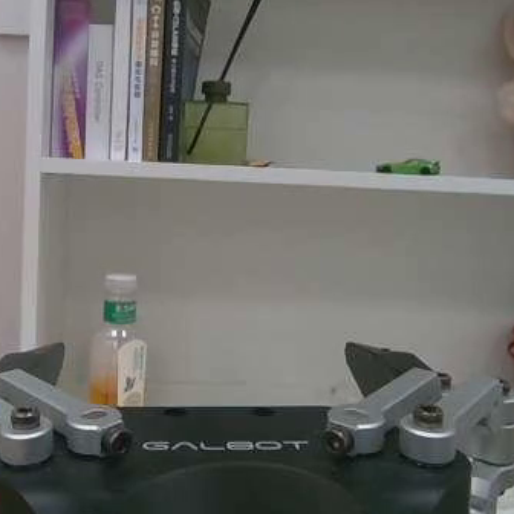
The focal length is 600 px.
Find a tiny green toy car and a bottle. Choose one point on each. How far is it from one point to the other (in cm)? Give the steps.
Tiny green toy car: at (415, 162), depth ~ 81.0 cm
Bottle: at (117, 377), depth ~ 72.9 cm
Offset in the image plane ~ 47.6 cm
Depth offset = 81.0 - 72.9 = 8.1 cm
Straight-line distance = sqrt(offset in the image plane**2 + depth offset**2) = sqrt(47.6**2 + 8.1**2) = 48.3 cm
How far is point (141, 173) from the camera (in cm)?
70.1
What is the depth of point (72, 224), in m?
0.945
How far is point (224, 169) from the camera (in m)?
0.704
